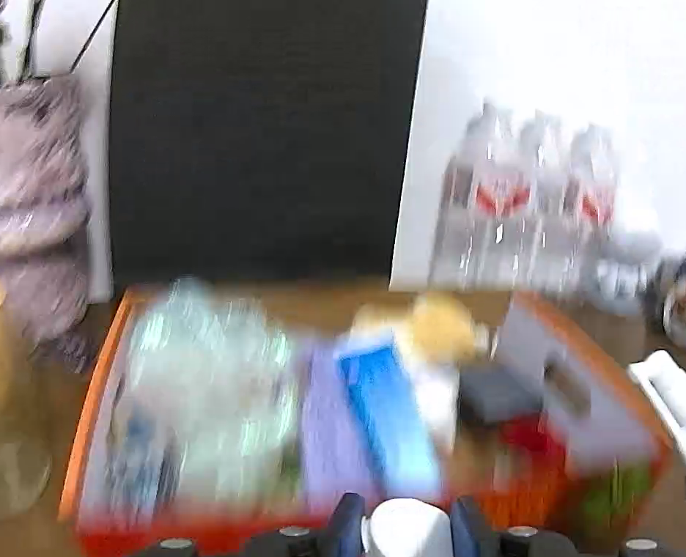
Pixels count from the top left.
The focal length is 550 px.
> Can you estimate how far the spot at pixel (160, 149) is from the spot at pixel (246, 338), in millimeters?
Estimated: 204 millimeters.
> Please report the distance between the lens and the spot at pixel (246, 338). In millimeters, please.
I'd say 308 millimeters.
> Kindly provide the distance between the spot at pixel (664, 206) and the spot at pixel (65, 125). In millimeters, please.
My estimate is 708 millimeters.
> Can you tell how far the spot at pixel (160, 149) is from the camera, in millimeters?
422 millimeters or so.
